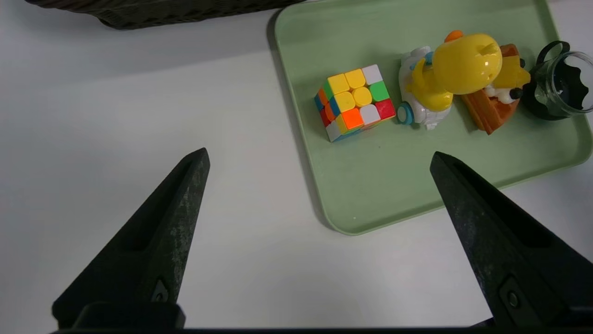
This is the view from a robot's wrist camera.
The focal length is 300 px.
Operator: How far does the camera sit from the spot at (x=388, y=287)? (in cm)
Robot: 33.1 cm
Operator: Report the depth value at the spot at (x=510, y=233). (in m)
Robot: 0.078 m
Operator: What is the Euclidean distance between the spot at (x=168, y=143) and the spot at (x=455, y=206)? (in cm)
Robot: 28.1 cm
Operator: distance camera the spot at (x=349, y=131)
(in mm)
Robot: 290 mm
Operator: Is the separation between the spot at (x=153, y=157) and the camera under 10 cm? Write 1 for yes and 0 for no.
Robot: 0
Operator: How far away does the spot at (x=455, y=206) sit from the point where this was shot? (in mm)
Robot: 104 mm
